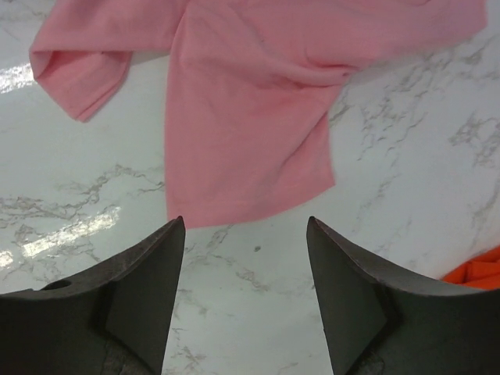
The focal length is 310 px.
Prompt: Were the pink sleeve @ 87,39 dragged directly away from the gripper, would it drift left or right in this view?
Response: left

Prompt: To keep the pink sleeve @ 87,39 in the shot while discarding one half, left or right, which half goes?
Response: right

